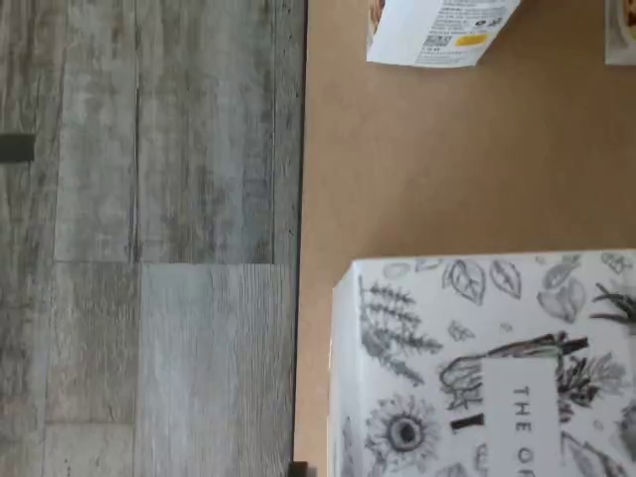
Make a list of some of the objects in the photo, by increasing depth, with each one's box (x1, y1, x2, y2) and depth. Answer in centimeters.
1. white food package: [328, 250, 636, 477], 12.5 cm
2. white food package: [367, 0, 521, 68], 27.7 cm

